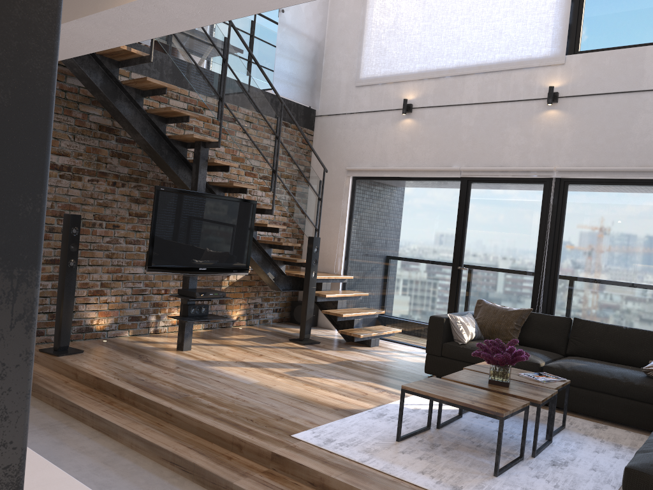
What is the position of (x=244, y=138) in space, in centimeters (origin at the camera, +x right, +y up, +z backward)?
(-80, 113, -554)

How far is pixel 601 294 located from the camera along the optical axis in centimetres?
559

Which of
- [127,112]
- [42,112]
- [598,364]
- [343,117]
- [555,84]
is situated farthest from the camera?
[343,117]

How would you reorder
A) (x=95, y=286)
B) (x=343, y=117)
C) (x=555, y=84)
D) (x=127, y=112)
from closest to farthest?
(x=127, y=112)
(x=95, y=286)
(x=555, y=84)
(x=343, y=117)

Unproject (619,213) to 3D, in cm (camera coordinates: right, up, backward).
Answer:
(286, 39, -551)

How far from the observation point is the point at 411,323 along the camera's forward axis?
22.5ft

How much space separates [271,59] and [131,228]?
2.94 meters

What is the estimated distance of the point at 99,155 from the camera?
5.40 metres

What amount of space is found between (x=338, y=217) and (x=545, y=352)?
330 centimetres

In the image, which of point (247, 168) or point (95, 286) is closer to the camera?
point (95, 286)

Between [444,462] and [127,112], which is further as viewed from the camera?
[127,112]

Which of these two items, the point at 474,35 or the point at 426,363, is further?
the point at 474,35

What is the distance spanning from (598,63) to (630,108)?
0.57 meters

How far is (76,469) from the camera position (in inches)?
124

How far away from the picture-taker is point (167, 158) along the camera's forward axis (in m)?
5.46

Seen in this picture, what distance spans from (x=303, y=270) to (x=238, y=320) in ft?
3.59

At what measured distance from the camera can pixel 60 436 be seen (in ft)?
11.8

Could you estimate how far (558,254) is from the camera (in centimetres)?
583

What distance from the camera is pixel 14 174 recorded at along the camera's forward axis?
435 mm

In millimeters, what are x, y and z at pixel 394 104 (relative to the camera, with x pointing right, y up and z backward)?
(846, 1852, -7044)

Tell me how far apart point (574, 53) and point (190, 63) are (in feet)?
12.6

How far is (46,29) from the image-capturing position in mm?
443

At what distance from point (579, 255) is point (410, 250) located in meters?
1.94
